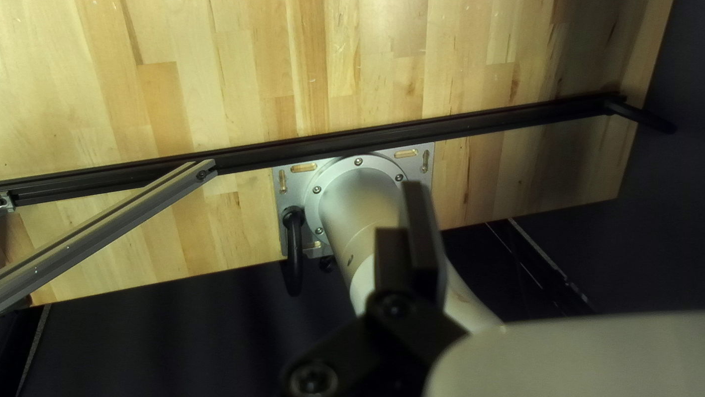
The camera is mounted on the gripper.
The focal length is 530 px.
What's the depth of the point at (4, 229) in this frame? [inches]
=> The camera is 21 in from the point at (4, 229).
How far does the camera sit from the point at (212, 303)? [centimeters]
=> Roughly 87 cm.
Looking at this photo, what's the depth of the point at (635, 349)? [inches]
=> Looks like 3 in.
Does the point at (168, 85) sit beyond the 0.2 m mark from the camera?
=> yes
